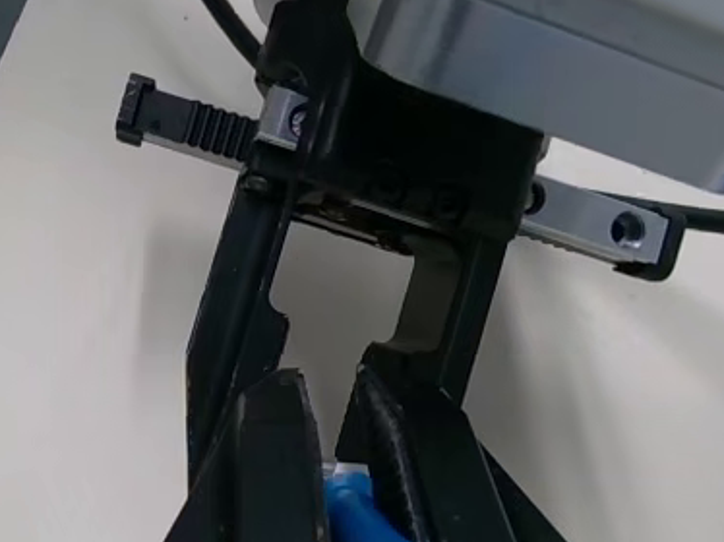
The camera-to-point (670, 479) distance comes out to 8 inches.
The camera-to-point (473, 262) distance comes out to 5 inches.
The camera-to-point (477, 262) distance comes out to 5 inches.
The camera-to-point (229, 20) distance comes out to 8 inches.
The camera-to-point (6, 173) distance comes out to 7 inches.
